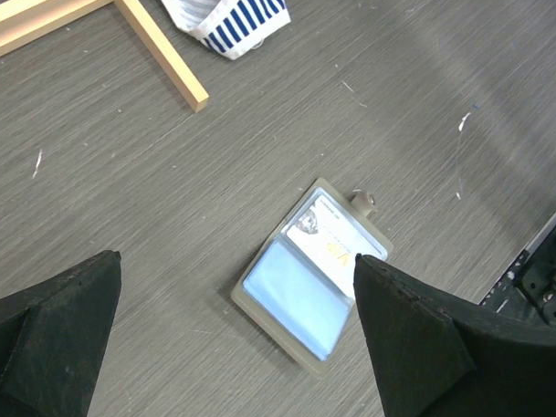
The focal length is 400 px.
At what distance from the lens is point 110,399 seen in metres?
0.300

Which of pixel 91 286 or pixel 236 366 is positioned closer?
pixel 91 286

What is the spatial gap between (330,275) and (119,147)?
0.222 meters

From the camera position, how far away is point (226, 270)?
1.146ft

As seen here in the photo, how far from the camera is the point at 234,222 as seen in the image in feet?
1.182

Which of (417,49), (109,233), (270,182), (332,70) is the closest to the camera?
(109,233)

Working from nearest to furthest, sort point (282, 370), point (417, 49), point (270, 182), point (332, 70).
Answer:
point (282, 370) → point (270, 182) → point (332, 70) → point (417, 49)

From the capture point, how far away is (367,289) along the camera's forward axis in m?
0.133

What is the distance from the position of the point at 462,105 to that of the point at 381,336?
0.430 m

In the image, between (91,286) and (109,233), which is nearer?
(91,286)

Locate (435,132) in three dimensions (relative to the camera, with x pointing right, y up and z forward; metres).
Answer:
(0.174, 0.085, 0.457)

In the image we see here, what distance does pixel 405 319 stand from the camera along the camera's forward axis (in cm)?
10.3

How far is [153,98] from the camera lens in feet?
1.168

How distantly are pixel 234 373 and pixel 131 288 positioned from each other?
0.373 ft

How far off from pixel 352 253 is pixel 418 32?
28.3cm

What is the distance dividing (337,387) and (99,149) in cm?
30.2

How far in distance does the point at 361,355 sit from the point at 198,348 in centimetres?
15.5

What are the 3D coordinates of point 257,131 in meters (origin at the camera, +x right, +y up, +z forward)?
(-0.021, 0.075, 0.384)

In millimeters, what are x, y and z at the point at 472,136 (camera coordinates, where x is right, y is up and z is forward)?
(222, 83, 473)

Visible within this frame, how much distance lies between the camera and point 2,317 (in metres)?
0.076

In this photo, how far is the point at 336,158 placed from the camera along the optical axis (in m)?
0.408

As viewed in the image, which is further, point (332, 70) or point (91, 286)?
point (332, 70)

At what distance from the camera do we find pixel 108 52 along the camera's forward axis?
349 mm
